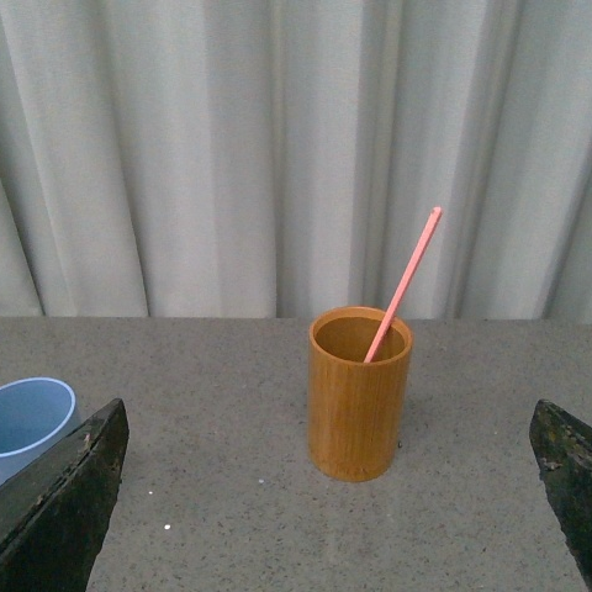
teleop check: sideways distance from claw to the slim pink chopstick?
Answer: 11.8 cm to the right, approximately.
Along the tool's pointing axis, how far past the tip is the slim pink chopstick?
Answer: Roughly 30.5 cm.
